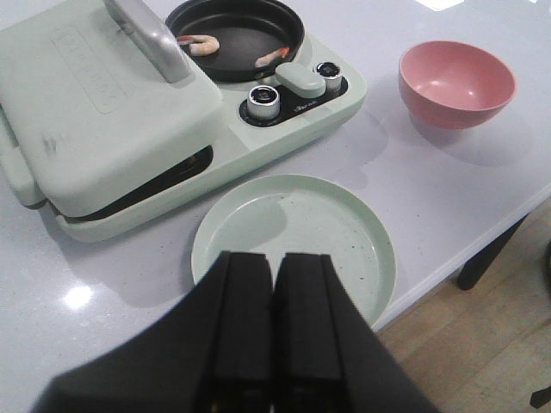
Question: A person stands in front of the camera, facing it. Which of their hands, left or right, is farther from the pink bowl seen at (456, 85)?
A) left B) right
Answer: B) right

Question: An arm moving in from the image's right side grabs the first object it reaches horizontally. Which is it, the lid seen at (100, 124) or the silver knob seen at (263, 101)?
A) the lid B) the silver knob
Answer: B) the silver knob

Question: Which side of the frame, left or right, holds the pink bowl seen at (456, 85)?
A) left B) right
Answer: B) right

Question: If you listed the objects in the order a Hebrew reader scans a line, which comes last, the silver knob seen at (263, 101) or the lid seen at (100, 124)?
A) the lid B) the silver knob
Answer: A) the lid

